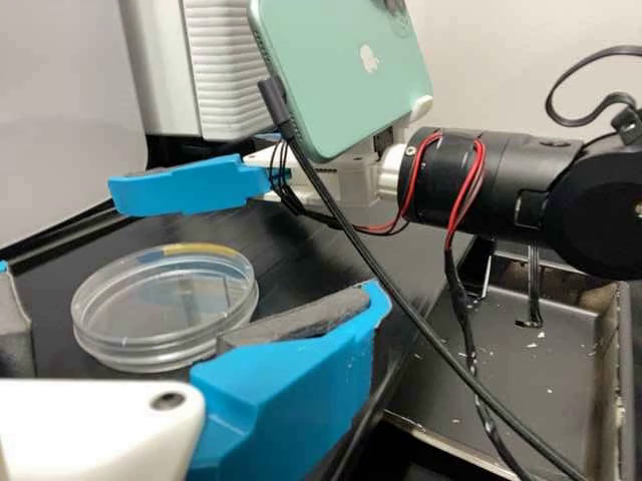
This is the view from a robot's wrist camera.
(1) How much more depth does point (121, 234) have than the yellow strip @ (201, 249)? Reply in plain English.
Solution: The front-to-back separation from the yellow strip @ (201, 249) back to point (121, 234) is 5.6 cm.
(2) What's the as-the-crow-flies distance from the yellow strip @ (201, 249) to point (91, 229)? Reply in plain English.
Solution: In the real scene, the yellow strip @ (201, 249) and point (91, 229) are separated by 14.4 cm, point to point.
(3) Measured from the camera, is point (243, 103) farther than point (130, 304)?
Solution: yes
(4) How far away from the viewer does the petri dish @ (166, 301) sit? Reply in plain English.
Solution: The image puts the petri dish @ (166, 301) at a depth of 28.1 cm.
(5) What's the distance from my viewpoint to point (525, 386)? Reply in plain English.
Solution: Along the camera's viewing axis, point (525, 386) is 40.1 cm out.
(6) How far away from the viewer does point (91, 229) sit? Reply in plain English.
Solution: The distance from the camera to point (91, 229) comes out to 39.9 cm.
